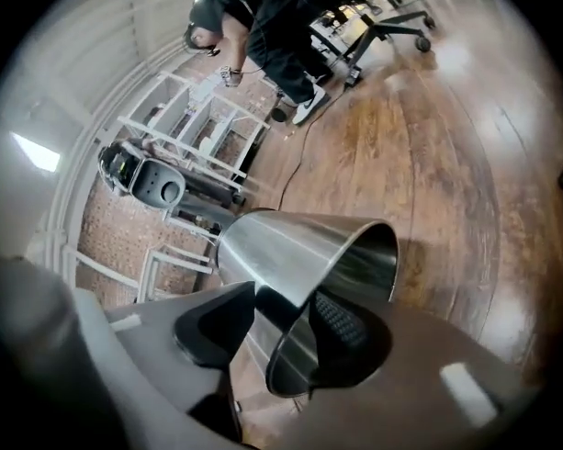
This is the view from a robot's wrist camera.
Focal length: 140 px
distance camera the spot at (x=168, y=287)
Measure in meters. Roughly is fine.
About 1.6 m.

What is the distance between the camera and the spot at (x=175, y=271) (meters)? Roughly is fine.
About 1.7 m.

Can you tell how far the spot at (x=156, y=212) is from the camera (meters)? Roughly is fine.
About 1.5 m.

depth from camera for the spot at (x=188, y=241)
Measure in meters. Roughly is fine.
About 1.7 m.

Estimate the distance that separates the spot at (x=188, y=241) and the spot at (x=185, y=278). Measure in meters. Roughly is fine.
About 0.6 m.

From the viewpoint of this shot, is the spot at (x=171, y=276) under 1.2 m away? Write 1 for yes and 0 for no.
0

